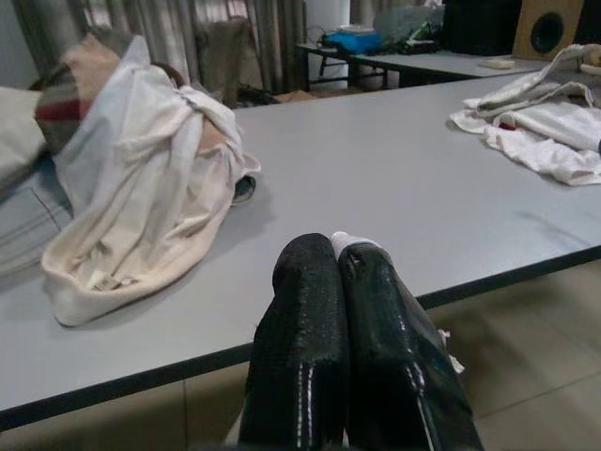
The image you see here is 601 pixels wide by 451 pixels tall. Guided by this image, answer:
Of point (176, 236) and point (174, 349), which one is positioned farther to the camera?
point (176, 236)

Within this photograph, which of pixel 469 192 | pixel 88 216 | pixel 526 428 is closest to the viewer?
pixel 88 216

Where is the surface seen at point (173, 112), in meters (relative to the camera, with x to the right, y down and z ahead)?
(-0.127, -0.110, 0.370)

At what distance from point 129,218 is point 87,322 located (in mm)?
93

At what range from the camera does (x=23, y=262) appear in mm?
333

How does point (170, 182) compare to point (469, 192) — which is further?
point (469, 192)

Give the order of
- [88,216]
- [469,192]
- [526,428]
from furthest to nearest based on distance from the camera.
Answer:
[526,428] > [469,192] > [88,216]

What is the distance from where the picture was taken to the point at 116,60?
358mm

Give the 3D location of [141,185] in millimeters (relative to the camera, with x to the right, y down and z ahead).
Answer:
(-143, -36, 337)

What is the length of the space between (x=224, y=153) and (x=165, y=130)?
0.186ft

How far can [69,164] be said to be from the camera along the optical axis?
0.32m

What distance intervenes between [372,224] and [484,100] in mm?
421

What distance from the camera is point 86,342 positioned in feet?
0.86

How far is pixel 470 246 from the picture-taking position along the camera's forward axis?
0.34 metres

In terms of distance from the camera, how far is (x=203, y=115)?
0.39 m

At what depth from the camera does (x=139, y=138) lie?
334 millimetres

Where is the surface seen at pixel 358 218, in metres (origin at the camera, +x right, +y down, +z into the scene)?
(0.054, -0.009, 0.393)

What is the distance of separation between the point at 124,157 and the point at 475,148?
457 mm

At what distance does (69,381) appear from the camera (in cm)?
23.7

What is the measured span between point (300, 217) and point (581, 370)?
1.09m

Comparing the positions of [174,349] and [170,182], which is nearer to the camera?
[174,349]

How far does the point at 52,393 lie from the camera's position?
23.1 cm

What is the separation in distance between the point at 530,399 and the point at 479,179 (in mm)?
817
